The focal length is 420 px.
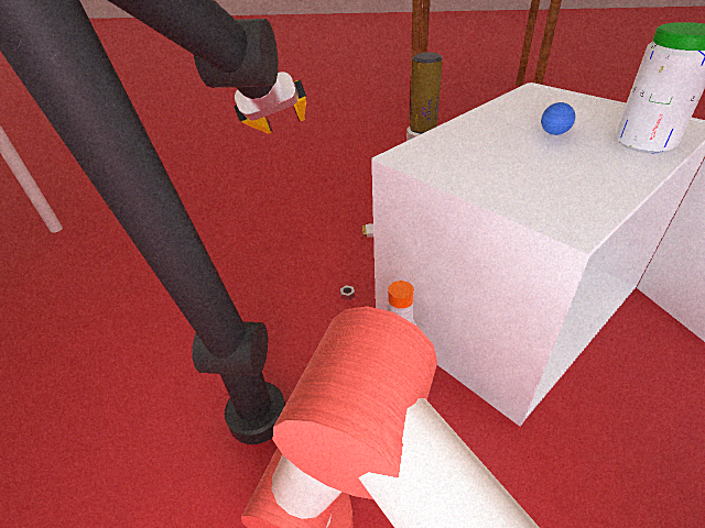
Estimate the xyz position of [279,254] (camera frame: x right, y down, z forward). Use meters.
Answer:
(-0.161, -0.021, 0.931)

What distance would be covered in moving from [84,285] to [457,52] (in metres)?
1.920

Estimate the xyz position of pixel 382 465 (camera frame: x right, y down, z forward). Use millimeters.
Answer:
(17, 112, 236)

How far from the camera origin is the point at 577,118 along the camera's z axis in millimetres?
635

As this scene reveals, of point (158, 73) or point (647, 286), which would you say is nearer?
point (647, 286)

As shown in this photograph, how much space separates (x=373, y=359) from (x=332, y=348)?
31 mm

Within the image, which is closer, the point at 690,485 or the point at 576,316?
the point at 690,485

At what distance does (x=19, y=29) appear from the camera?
0.713 feet

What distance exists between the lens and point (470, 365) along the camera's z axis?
622 mm

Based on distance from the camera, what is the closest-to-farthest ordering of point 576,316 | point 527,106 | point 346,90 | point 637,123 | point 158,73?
point 637,123
point 527,106
point 576,316
point 346,90
point 158,73

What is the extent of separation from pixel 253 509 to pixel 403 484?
25.3 centimetres

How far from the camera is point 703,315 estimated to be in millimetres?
683

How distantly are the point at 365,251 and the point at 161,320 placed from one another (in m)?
0.429

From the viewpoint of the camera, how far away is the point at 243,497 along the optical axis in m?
0.550

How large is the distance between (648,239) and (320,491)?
70.1 cm

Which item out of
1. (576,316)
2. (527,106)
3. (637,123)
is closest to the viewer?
(637,123)

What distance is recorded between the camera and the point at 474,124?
0.637 metres

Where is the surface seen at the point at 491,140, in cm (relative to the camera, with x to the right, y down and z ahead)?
(19.5, -17.3, 59.4)

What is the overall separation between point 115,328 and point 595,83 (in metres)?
1.815

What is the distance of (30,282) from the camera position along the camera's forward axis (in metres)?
0.905

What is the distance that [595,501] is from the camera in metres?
0.524

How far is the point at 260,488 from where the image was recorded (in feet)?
1.439
